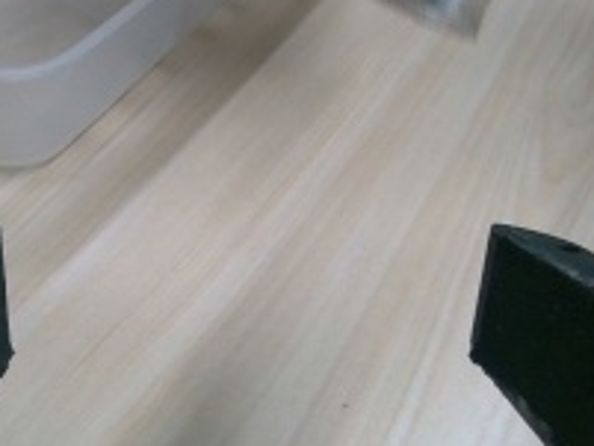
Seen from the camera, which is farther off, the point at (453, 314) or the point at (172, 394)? That would be the point at (453, 314).
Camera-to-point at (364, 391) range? 0.191 m from the camera.
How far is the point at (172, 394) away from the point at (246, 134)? That's roughly 0.102 m.
